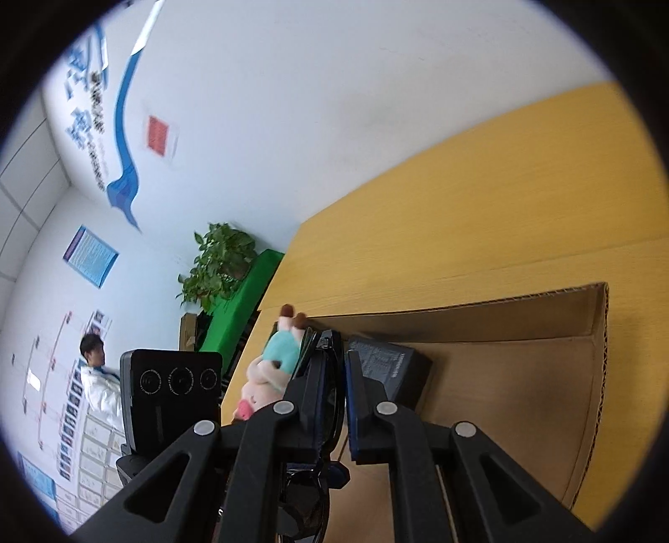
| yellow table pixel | column 502, row 201 |
